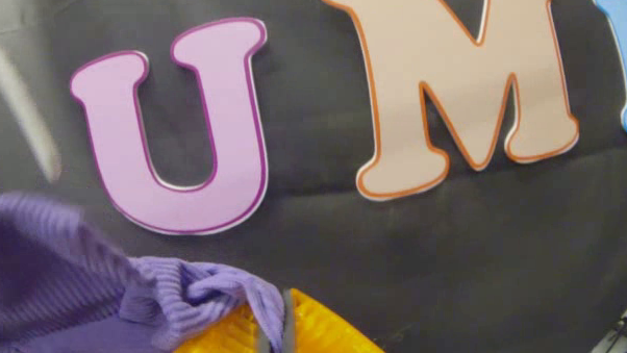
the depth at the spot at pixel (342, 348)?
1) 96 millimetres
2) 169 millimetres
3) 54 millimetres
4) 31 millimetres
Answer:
1
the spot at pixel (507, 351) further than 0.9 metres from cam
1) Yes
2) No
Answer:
2
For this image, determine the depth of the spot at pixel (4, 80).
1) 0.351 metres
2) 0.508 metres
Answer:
1
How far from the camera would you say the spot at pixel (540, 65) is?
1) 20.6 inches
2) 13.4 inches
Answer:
2
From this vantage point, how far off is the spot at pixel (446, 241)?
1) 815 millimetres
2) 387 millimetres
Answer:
2
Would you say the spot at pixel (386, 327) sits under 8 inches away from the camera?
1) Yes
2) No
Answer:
2
